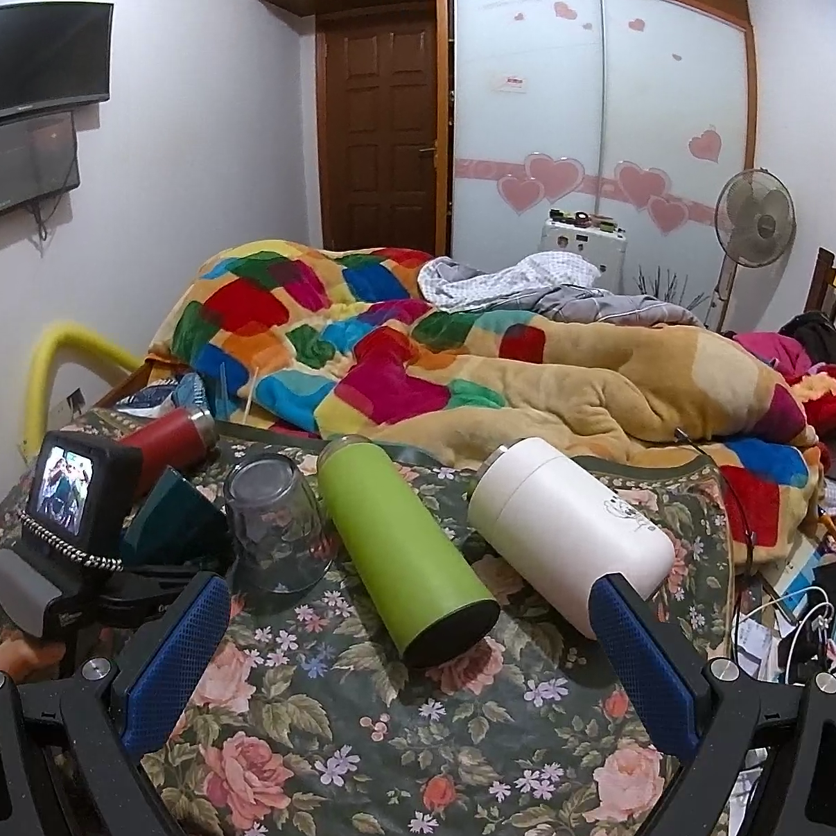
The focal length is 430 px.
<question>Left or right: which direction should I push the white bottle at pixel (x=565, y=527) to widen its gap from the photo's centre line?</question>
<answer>right</answer>
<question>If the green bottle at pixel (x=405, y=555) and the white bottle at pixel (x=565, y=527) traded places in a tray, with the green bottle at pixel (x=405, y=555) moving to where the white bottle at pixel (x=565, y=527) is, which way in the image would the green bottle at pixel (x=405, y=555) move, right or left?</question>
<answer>right</answer>
